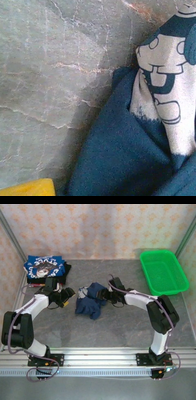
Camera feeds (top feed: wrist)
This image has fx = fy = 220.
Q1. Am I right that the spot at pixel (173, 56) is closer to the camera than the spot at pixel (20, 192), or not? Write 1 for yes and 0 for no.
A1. 0

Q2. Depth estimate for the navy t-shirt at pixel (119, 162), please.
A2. about 16.0 centimeters

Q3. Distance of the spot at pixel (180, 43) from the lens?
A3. about 14.8 centimeters

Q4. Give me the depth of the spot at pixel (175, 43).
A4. about 14.9 centimeters

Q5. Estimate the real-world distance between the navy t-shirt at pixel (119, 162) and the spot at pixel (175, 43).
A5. about 9.3 centimeters

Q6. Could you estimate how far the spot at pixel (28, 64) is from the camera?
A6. about 14.0 centimeters

